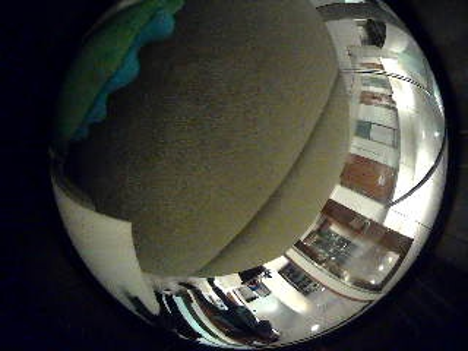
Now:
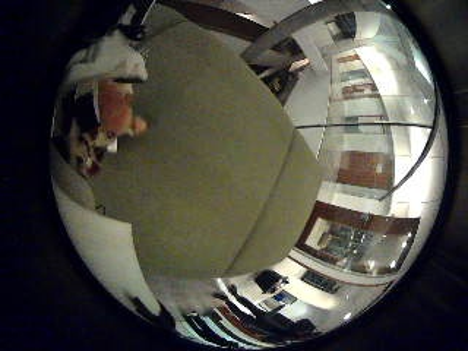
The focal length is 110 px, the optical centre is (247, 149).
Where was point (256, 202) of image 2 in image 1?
[297, 124]
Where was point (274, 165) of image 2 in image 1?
[324, 81]
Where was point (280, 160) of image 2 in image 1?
[329, 81]
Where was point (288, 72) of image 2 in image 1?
hidden
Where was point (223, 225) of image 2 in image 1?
[201, 142]
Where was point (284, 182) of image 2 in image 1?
[328, 123]
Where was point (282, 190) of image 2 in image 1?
[324, 137]
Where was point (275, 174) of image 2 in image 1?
[324, 97]
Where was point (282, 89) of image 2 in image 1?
hidden
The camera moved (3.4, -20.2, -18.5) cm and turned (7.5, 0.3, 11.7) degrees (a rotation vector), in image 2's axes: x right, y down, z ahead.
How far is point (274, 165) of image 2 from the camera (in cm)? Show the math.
In image 1: (324, 81)
Lens distortion: too large to triangulate
Estimated depth ≈ 37.5 cm
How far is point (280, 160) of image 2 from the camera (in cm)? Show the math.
In image 1: (329, 81)
Lens distortion: too large to triangulate
Estimated depth ≈ 39.3 cm
